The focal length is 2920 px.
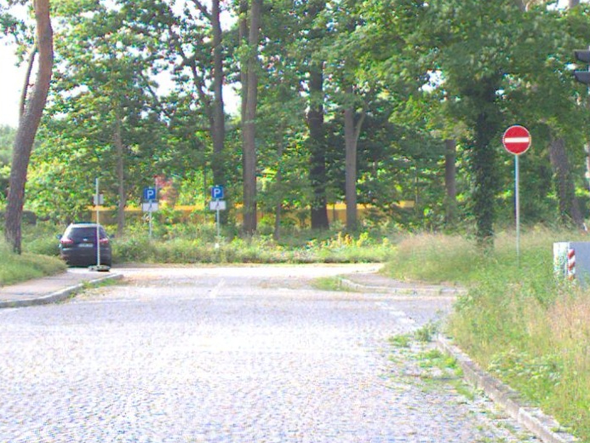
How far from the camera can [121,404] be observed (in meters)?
22.9

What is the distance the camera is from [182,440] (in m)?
19.4

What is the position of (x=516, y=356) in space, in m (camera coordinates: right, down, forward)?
(2.13, 1.29, 28.08)

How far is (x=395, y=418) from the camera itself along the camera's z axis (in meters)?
21.9

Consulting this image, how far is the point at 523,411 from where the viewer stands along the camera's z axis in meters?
23.8

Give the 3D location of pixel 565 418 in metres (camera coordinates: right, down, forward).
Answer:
(1.98, 1.44, 21.40)

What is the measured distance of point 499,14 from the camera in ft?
208

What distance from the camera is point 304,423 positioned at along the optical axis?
826 inches

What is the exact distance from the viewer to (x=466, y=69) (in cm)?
6575

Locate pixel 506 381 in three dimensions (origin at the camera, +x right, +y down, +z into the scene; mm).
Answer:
(1941, 1456, 26749)

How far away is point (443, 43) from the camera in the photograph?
208 feet

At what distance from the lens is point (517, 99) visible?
66.5m
